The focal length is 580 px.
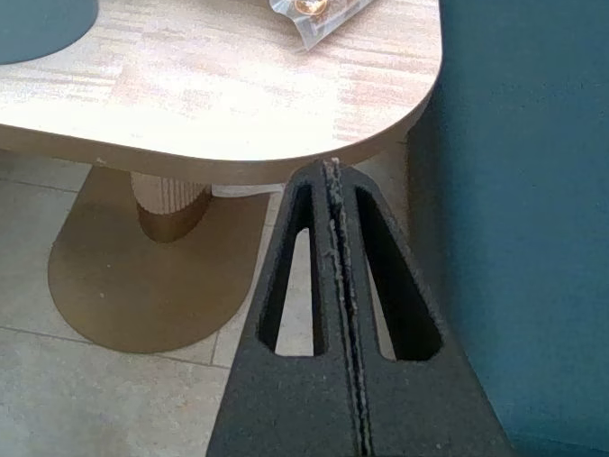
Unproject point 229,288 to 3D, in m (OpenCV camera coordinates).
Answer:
(-0.145, 0.113, 1.083)

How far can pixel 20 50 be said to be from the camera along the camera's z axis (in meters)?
0.327

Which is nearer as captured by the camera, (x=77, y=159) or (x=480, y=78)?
(x=77, y=159)

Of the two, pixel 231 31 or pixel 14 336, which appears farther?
pixel 14 336

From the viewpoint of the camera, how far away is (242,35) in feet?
1.238

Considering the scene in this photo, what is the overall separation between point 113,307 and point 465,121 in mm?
676

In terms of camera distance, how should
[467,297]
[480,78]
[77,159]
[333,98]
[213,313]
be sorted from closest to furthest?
1. [77,159]
2. [333,98]
3. [467,297]
4. [480,78]
5. [213,313]

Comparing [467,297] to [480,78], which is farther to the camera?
[480,78]

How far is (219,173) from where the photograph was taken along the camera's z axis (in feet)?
1.029

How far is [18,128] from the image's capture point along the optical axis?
0.984 feet

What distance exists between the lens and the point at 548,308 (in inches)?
26.01

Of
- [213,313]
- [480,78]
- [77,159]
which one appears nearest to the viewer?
[77,159]

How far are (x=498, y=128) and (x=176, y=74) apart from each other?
61.7cm

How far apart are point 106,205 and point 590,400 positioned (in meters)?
0.917

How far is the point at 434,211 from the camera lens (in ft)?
2.705

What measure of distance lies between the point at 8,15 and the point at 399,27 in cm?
25.4

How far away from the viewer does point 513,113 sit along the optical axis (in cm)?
86.8

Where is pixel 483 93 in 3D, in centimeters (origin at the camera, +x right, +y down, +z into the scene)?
(27.2, -20.9, 89.1)

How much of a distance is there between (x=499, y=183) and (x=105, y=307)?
2.279 ft

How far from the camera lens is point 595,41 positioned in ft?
3.344

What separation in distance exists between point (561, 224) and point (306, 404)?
74.2 centimetres

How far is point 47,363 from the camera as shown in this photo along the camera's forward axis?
947 mm

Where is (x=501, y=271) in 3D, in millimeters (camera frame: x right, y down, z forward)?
(227, 50, 685)
